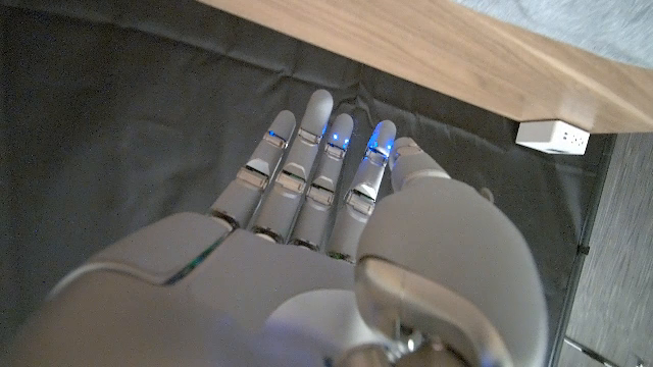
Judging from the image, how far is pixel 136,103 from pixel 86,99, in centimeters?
Around 4.6 cm.
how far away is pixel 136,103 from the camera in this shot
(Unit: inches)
10.4 in or so.
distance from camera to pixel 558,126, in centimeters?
It's roughly 45.0 cm from the lens.
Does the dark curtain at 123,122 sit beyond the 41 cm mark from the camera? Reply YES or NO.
NO
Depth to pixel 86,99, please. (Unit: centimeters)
Approximately 25.0 cm.
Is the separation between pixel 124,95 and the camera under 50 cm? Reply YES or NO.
YES
